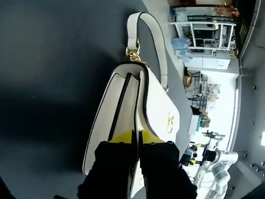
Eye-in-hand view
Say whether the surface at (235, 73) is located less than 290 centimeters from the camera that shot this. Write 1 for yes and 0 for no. 0
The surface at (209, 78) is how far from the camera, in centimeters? Approximately 547.6 centimeters
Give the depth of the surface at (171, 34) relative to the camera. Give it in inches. Approximately 125.2 inches
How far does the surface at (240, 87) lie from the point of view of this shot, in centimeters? Approximately 421.5 centimeters
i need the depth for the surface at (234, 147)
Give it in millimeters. Approximately 3968 millimeters
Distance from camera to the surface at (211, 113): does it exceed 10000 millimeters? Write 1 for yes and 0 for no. 0
